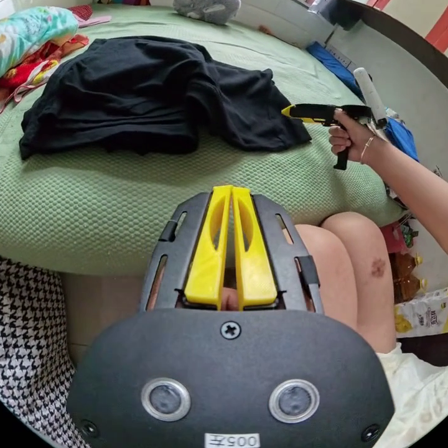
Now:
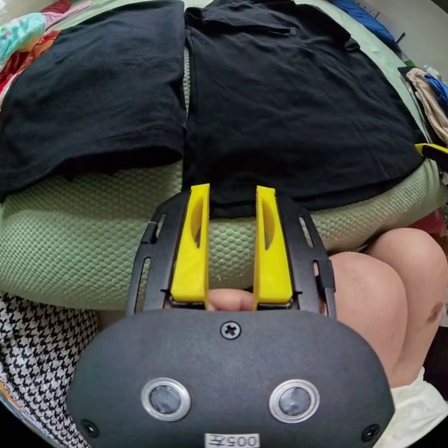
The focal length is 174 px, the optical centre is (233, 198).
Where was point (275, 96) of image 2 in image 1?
[264, 121]
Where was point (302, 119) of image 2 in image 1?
[281, 138]
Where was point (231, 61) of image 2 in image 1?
[236, 94]
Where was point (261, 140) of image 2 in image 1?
[253, 147]
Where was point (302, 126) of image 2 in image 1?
[281, 142]
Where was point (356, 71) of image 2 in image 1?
hidden
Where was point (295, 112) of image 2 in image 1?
[277, 133]
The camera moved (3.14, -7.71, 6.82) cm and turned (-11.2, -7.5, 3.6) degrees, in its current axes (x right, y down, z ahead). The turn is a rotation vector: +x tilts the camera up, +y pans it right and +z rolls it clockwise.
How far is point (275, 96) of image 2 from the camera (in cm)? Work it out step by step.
Match in image 1: (264, 121)
Lens distortion: too large to triangulate
Depth ≈ 20.3 cm
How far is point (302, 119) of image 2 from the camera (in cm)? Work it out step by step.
Match in image 1: (281, 138)
Lens distortion: too large to triangulate
Depth ≈ 20.5 cm
